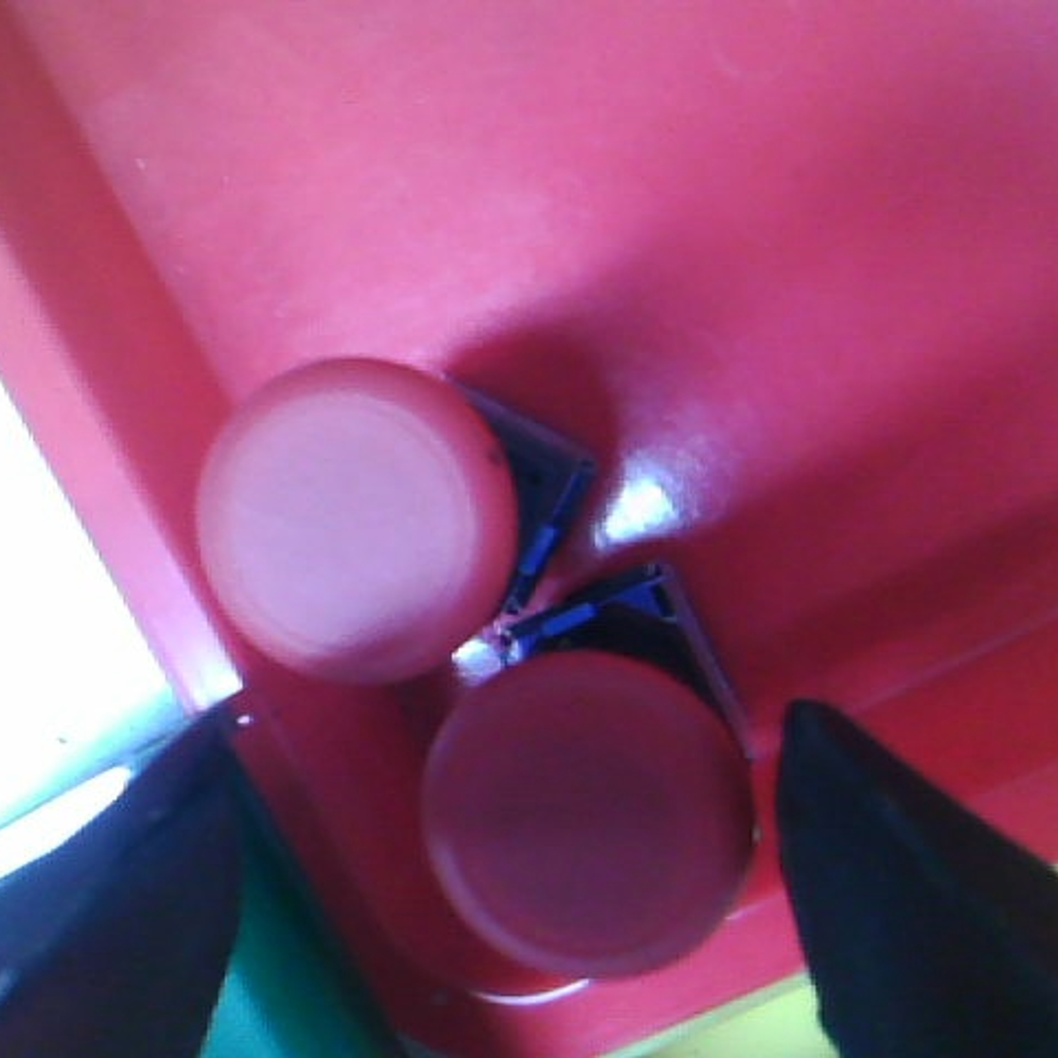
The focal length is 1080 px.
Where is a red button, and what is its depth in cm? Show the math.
Position in the image: (585, 792)
Edge pixels: (424, 814), (752, 814)
Apparent size = 752 - 424 = 328 px
Real size ≈ 3.7 cm
Distance from the camera = focal length · real size / apparent size = 1080 · 3.7 / 328 = 12.2 cm
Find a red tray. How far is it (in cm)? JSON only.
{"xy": [849, 270], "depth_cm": 18.3}
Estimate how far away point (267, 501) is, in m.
0.12
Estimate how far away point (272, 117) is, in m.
0.20
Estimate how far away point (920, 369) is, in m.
0.18
